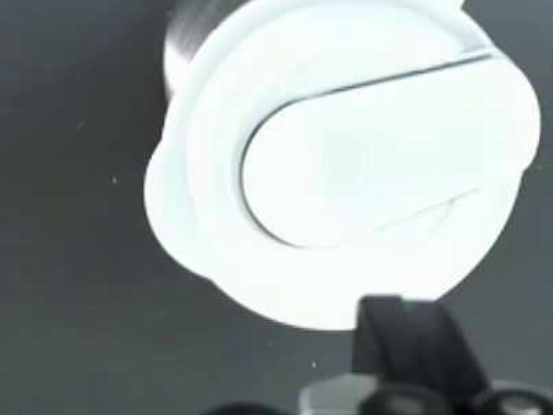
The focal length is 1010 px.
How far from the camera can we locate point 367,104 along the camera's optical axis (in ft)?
0.772

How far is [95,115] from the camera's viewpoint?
48.0 centimetres

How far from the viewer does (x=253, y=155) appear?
0.236 meters

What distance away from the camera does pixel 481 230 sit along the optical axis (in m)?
0.250

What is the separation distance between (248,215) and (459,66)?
0.060 m

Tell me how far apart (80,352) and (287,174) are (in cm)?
30.5

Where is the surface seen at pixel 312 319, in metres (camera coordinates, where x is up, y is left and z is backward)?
(-0.028, -0.009, -0.252)

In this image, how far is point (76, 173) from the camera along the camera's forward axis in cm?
48.7

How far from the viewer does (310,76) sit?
23.6 cm

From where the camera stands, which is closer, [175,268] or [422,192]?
[422,192]

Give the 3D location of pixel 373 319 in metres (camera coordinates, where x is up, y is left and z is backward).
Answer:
(-0.018, -0.015, -0.160)

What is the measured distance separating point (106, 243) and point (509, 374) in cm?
22.0

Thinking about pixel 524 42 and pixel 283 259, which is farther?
pixel 524 42

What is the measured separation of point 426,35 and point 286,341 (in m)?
0.302

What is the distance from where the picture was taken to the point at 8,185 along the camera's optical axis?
48.6 cm

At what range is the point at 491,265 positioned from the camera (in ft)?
1.684

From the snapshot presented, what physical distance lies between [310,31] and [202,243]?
56 mm

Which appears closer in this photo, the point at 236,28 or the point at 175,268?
the point at 236,28

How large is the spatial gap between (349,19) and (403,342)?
0.106 meters

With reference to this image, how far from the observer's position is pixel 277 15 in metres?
0.235

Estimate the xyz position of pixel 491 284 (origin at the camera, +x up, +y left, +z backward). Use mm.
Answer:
(-39, -108, -517)
